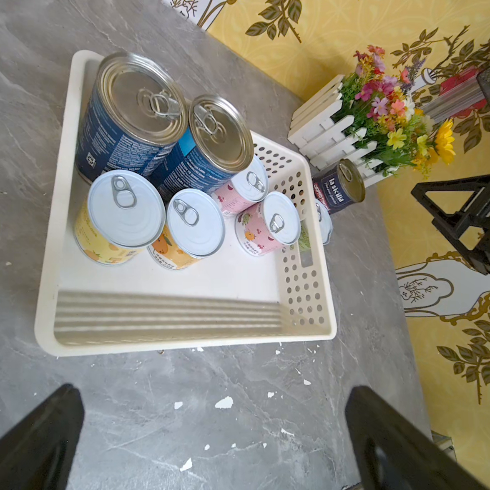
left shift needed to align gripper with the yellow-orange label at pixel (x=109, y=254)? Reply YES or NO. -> YES
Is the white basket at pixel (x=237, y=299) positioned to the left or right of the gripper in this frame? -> Right
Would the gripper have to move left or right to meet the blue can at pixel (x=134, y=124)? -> Left
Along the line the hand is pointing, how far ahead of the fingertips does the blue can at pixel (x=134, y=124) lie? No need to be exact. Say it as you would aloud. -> Eight inches
